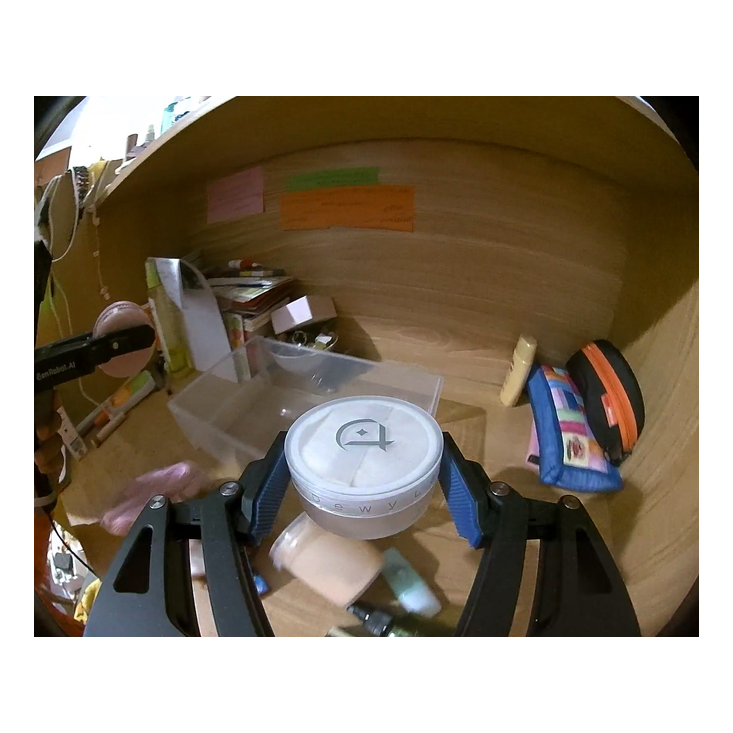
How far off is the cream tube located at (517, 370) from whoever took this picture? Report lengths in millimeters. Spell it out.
three hundred millimetres
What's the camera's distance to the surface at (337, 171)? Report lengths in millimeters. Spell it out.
two hundred eighty-seven millimetres
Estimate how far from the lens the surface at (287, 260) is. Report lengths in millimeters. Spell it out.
three hundred eighty-five millimetres
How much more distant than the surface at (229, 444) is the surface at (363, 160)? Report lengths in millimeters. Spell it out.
seventy-two millimetres
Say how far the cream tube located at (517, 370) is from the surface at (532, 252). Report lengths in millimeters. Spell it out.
one hundred fifty-six millimetres
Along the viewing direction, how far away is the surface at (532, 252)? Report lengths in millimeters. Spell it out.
two hundred sixty-two millimetres
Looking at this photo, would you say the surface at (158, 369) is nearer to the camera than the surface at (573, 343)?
no
